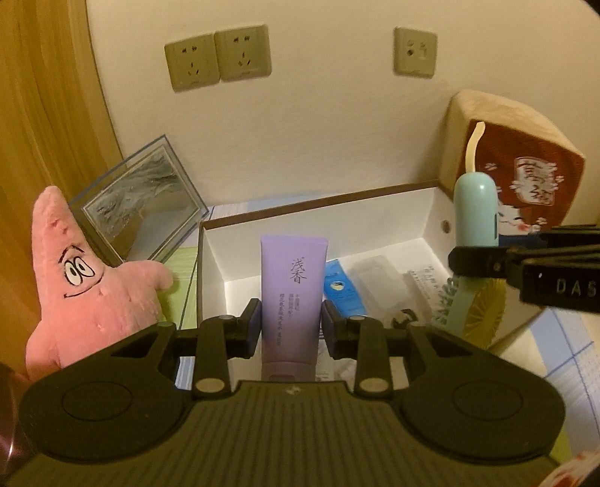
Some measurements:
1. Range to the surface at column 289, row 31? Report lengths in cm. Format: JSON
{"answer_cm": 35.7}
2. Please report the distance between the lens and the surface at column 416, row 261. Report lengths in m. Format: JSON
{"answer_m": 0.409}
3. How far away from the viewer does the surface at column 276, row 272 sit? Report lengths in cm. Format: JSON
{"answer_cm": 15.9}
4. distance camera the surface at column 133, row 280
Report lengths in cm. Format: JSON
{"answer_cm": 28.5}
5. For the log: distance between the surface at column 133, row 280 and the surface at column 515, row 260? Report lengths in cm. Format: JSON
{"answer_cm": 34.8}
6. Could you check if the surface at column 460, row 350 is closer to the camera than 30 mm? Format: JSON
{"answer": false}
